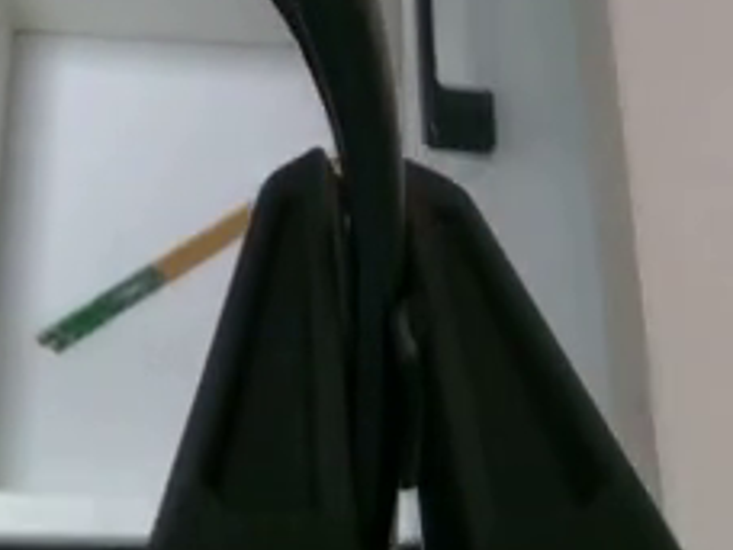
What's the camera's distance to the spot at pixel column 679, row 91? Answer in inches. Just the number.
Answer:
8
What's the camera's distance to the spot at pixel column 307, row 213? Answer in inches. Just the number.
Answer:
4
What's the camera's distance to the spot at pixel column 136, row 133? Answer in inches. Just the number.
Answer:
24
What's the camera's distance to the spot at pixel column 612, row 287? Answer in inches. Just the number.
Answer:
8
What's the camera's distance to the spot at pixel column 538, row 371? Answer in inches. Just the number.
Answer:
4
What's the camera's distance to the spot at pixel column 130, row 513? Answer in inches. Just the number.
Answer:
17
